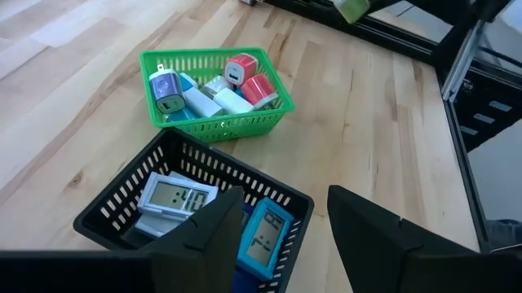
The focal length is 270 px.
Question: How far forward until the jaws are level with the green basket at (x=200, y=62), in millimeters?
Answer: 248 mm

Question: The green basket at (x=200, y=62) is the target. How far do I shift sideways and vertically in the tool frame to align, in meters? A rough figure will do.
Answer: left: 0.09 m, then up: 0.05 m

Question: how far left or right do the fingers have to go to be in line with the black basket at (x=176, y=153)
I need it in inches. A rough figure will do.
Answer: left: 4 in

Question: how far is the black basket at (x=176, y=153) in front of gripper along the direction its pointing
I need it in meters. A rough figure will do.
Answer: 0.15 m

